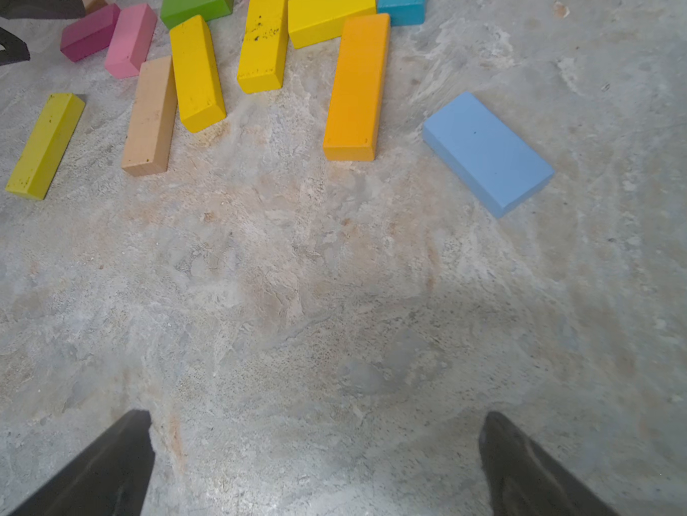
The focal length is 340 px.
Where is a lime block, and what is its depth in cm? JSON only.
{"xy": [45, 146], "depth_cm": 28.1}
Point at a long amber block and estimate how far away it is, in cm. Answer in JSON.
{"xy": [359, 86], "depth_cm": 20.5}
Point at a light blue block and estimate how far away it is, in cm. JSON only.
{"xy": [488, 153], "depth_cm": 16.9}
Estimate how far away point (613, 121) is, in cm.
17.0
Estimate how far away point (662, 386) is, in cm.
13.5
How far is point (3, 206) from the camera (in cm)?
29.7
